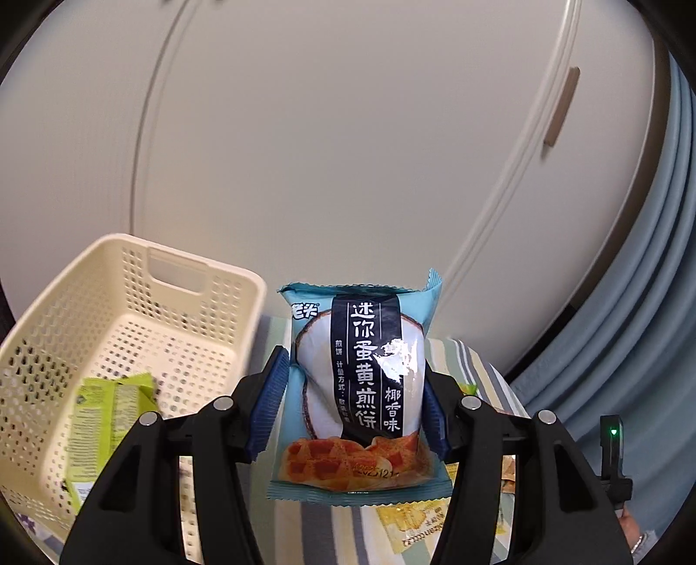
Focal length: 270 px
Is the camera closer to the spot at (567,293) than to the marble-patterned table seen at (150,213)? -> Can't see any marble-patterned table
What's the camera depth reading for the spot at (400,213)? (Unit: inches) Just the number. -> 12.5
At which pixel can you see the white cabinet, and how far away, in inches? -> (348,152), 10.3 in
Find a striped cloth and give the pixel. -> (472,361)
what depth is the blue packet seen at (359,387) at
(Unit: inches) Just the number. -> 3.5
